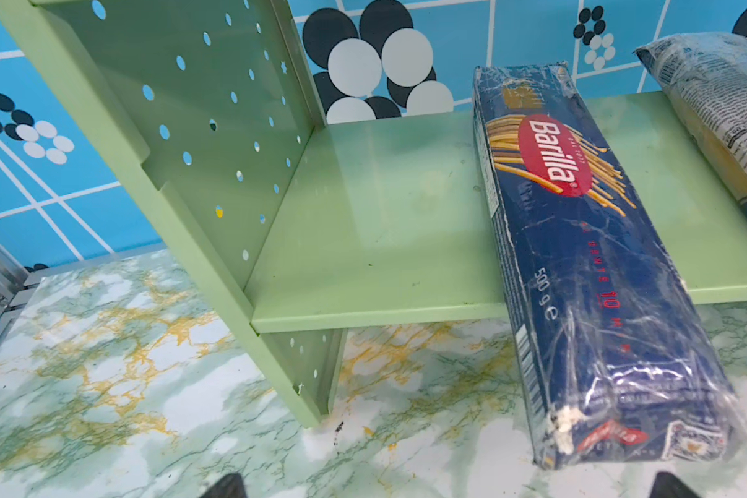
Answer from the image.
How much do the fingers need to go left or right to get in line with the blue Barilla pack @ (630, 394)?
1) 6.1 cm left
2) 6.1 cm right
2
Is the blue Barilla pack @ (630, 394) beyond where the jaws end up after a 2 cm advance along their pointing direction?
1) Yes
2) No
1
